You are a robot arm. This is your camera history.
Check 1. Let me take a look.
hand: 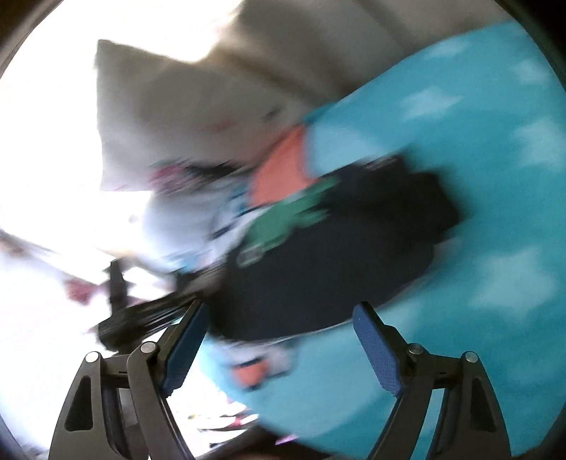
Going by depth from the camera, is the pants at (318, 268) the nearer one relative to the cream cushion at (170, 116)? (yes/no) yes
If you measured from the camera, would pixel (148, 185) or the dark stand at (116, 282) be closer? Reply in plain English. Measured from the camera, the closer of pixel (148, 185) and the dark stand at (116, 282) is the dark stand at (116, 282).
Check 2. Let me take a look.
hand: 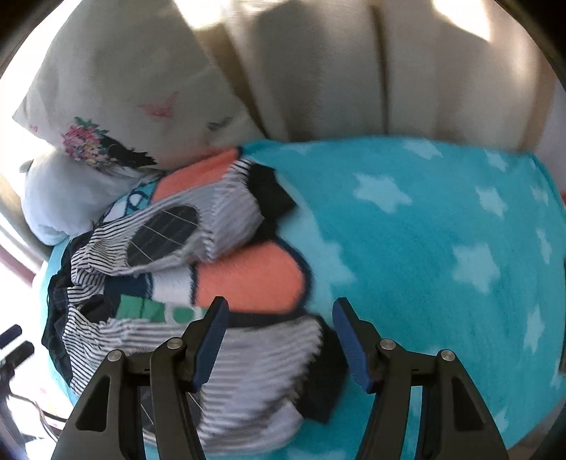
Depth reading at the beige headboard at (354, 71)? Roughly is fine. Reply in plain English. As far as I can tell, the beige headboard at (354, 71) is 19 centimeters from the camera.
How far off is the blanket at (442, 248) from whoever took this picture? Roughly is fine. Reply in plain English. Measured from the camera, the blanket at (442, 248) is 15 centimeters away.
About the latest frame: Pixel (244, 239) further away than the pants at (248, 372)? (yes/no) yes
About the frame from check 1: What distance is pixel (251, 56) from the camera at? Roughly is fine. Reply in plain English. Pixel (251, 56) appears at a camera distance of 21 centimeters.
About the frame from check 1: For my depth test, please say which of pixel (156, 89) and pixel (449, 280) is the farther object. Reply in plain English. Between pixel (449, 280) and pixel (156, 89), the one that lies farther from the camera is pixel (156, 89).
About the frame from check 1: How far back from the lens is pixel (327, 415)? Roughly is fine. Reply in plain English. Pixel (327, 415) is at a depth of 13 centimeters.
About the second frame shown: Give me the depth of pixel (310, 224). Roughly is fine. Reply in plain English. Looking through the camera, pixel (310, 224) is about 19 centimeters away.
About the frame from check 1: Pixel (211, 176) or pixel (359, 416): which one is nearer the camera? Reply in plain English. Comparing how far pixel (211, 176) and pixel (359, 416) are from the camera, the nearer is pixel (359, 416).
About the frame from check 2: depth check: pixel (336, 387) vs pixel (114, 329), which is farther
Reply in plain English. Seen from the camera, of pixel (336, 387) and pixel (114, 329) the further one is pixel (114, 329).
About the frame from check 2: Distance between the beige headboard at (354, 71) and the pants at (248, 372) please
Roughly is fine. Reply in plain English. The real-world distance between the beige headboard at (354, 71) and the pants at (248, 372) is approximately 32 centimeters.
